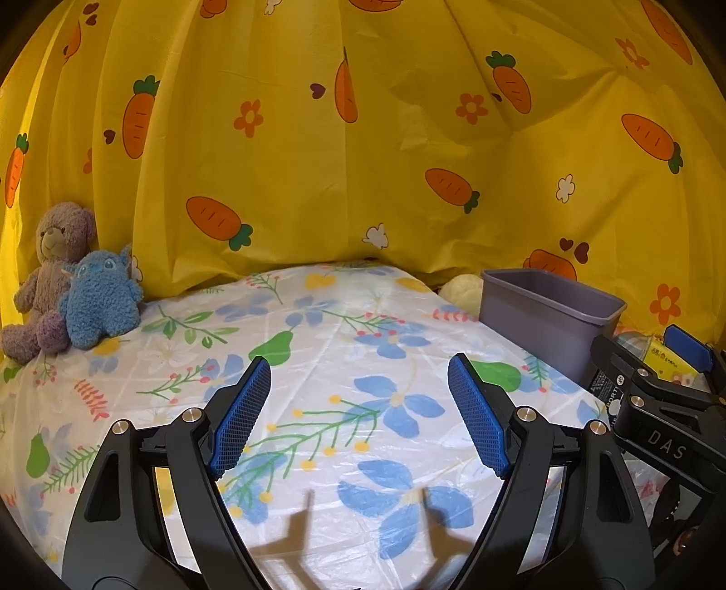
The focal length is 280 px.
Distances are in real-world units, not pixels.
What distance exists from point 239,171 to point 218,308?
27.9cm

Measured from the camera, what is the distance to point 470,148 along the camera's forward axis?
58.9 cm

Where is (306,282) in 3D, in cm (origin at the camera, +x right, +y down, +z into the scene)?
(-10.4, -1.2, 53.6)

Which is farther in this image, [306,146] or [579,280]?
[579,280]

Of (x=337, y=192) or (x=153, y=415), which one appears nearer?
(x=153, y=415)

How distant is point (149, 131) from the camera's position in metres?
0.318

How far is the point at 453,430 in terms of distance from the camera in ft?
0.759

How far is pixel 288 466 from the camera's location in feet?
0.640

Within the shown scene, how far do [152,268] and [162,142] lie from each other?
0.236 meters

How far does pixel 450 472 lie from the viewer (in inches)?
7.35

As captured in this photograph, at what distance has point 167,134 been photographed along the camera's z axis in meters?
0.337

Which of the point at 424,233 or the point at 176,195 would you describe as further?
the point at 424,233

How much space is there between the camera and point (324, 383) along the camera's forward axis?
30.0cm

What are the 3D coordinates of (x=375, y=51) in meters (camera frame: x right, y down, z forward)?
(0.035, -0.543, 0.458)

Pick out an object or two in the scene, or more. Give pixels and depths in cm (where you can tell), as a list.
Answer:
- blue plush (101, 302)
- bear (54, 268)
- floral sheet (344, 344): 37.2 cm
- carrot curtain (363, 135): 47.5 cm

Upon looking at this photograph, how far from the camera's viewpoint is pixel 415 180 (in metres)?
0.615

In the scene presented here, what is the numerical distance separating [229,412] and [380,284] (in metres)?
0.454

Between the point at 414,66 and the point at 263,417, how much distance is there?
713mm
